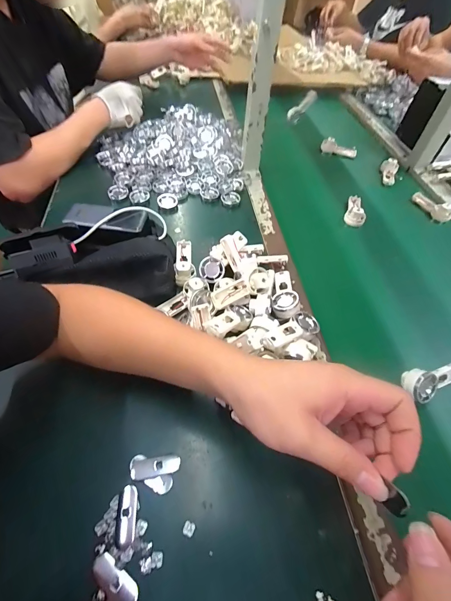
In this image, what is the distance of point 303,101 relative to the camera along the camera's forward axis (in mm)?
800

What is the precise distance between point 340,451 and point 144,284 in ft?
1.033

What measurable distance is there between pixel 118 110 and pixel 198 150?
0.683ft

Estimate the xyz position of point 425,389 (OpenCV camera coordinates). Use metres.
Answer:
(0.250, 0.112, 0.368)

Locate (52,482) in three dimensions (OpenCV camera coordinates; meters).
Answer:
(-0.187, 0.196, 0.316)

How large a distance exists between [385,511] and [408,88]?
4.392 ft

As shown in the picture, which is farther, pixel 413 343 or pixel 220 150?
pixel 220 150

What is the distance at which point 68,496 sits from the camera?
0.307 m

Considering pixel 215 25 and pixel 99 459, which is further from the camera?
pixel 215 25

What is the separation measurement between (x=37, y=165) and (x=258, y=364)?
610 millimetres

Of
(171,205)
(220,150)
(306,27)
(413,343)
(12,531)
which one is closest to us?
(12,531)

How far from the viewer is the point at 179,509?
0.296 m

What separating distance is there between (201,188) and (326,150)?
1.259 feet

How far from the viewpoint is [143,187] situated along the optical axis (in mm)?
602

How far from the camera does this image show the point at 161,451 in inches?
13.05

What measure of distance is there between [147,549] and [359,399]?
9.59 inches

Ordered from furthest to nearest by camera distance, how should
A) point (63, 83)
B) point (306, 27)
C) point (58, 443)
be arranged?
point (306, 27) → point (63, 83) → point (58, 443)

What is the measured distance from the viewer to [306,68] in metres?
1.034

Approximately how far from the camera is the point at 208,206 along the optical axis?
23.37 inches

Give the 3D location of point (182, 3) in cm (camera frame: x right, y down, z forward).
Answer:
(-18.2, -126.8, 125.0)

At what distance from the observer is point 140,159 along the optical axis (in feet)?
2.064

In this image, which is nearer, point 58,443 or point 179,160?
point 58,443

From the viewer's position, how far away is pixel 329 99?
102.9cm
